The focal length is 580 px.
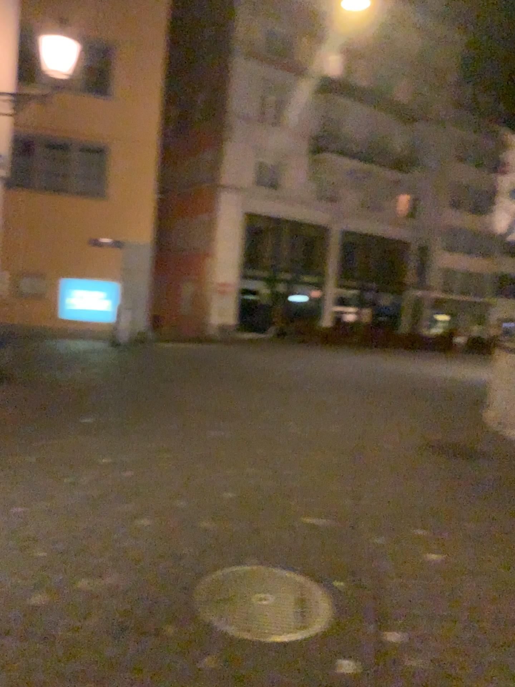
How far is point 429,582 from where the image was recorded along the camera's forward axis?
3316 millimetres

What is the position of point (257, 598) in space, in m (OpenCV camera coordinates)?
(0.01, 1.37, 3.03)

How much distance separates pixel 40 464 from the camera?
15.6 ft

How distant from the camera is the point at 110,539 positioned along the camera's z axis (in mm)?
3541

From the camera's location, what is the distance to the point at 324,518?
13.7 ft

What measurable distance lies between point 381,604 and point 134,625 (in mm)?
1279

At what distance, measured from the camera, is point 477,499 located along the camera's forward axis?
473 cm

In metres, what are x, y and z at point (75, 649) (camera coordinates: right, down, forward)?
(-0.78, 1.35, 2.49)

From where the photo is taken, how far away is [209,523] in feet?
12.9

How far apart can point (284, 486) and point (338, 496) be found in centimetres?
44

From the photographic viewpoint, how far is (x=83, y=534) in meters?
3.58

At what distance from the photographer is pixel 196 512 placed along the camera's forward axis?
4082 mm

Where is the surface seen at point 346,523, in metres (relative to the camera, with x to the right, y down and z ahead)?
(0.63, 1.33, 4.11)

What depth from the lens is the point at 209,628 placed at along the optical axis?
274cm
